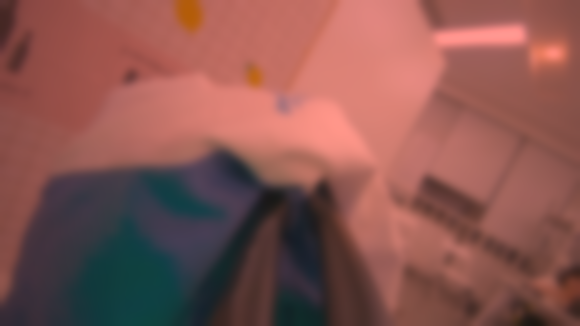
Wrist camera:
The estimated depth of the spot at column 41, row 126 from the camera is 48.5 centimetres.
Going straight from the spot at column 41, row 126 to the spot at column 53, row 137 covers 3.4 centimetres.
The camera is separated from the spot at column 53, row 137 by 50.1 centimetres.
